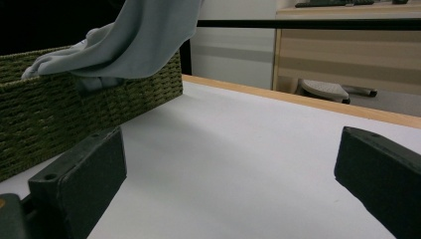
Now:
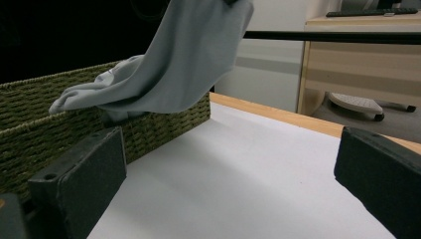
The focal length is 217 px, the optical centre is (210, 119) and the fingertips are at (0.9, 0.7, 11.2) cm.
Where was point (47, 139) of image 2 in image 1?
[22, 102]
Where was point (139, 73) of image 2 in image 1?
[111, 36]
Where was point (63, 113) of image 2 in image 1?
[37, 77]
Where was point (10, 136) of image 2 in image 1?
out of view
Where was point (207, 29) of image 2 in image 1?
out of view
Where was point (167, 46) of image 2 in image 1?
[136, 12]
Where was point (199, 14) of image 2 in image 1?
out of view
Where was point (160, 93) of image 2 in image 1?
[130, 57]
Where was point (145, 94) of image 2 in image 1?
[116, 58]
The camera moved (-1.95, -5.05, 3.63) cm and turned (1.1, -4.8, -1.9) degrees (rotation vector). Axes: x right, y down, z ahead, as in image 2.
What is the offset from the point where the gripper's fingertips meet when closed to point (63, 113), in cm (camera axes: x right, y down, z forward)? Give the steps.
Same point in image 1: (37, 77)
Lens distortion: small
With the camera's turn undone = (37, 77) rotated by (-1.1, 4.8, 1.9) degrees = (67, 79)
Disparity in y = 79 - 113 = -34 px
Pixels from centre = 79 - 119 = -40 px
Depth = (focal length * move down - pixels from centre * move ahead) / disparity = (217 * (-5.05) - (-40) * 3.63) / (-34) = (-1095.85 - (-145.2)) / (-34) = -950.65 / (-34) = 28.0 cm
Right of the camera: about -19.2 cm
Down from the camera: about -0.8 cm
From the fingertips = (right, down, depth) - fingertips = (-19.2, -0.8, 28.0) - (0.9, 0.7, 11.2) = (-20.1, -1.5, 16.8) cm
Is that point where the fingertips would close? no
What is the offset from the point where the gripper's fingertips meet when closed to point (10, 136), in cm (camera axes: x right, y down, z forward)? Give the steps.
Same point in image 1: out of view, so can't triangulate
Depth: about 24.0 cm
Right of the camera: about -22.4 cm
Down from the camera: about 2.0 cm
From the fingertips = (right, down, depth) - fingertips = (-22.4, 2.0, 24.0) - (0.9, 0.7, 11.2) = (-23.3, 1.3, 12.8) cm
Is that point where the fingertips would close? no
